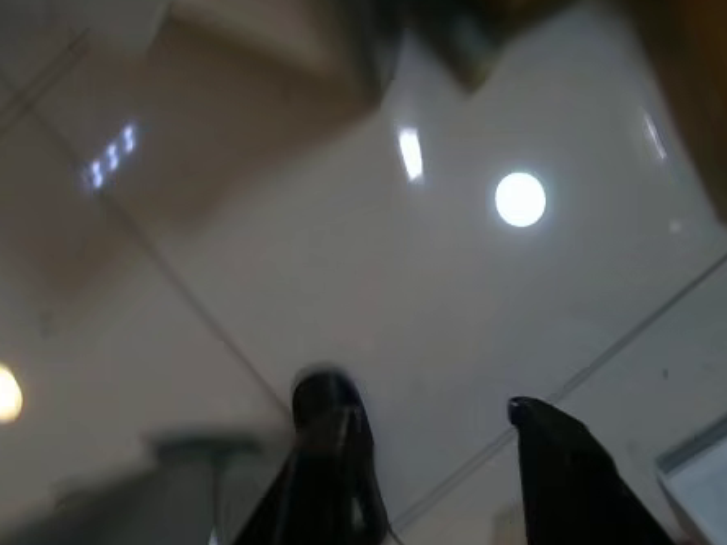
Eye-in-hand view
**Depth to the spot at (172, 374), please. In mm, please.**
It's 673 millimetres away.

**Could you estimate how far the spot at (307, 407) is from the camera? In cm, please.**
About 63.7 centimetres from the camera.

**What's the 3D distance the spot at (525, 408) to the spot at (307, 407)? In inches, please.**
Just about 21.5 inches.

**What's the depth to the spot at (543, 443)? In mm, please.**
96 millimetres from the camera.

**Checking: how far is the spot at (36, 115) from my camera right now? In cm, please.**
About 69.4 centimetres.

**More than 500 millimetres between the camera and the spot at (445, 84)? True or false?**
true

